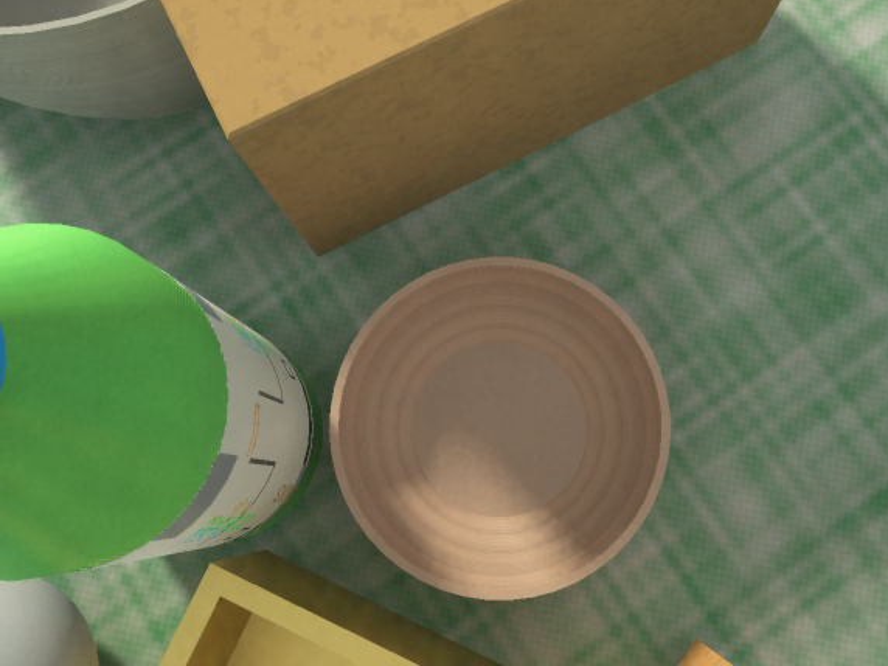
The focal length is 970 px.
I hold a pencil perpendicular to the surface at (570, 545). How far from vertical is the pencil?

51 deg.

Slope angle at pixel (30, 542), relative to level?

63 deg.

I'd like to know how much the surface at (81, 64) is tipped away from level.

87 deg.

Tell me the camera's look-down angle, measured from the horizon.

80 deg.

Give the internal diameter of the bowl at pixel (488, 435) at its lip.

8.1 cm.

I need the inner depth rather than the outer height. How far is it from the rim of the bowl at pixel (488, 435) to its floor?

2.1 cm.

